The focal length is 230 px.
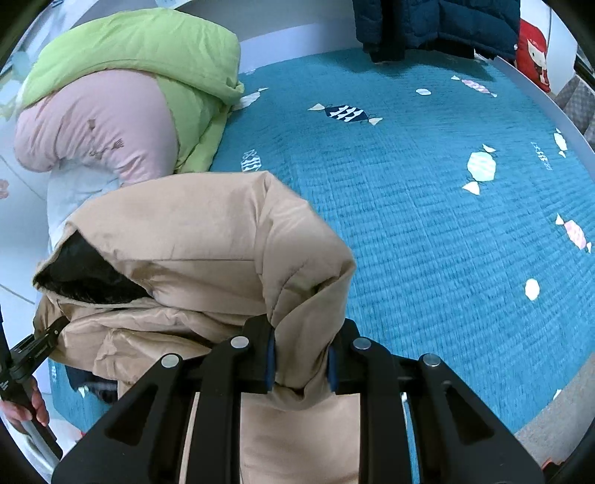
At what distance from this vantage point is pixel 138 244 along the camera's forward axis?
11.0 centimetres

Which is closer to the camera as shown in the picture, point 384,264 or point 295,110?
point 384,264

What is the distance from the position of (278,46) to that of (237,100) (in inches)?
15.61

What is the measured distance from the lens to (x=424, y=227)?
0.318 meters

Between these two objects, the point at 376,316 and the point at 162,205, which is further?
the point at 376,316

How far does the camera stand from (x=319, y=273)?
8.1 cm

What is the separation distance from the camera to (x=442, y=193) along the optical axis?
332 millimetres

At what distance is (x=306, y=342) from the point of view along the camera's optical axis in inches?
3.05

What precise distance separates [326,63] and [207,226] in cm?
82.7

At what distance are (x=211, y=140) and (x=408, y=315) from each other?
52.9cm

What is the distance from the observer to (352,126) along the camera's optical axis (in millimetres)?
447

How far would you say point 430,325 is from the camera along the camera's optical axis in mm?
256

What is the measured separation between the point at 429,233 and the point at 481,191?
0.517 feet

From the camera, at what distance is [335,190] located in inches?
15.10

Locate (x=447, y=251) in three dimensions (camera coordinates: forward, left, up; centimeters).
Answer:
(29.1, -22.4, -1.2)

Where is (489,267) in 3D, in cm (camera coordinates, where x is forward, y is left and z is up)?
(26.1, -29.5, -3.7)

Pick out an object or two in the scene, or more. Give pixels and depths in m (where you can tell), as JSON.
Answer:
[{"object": "teal quilted bedspread", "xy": [427, 223], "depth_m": 0.319}, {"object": "green quilt", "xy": [141, 48]}]
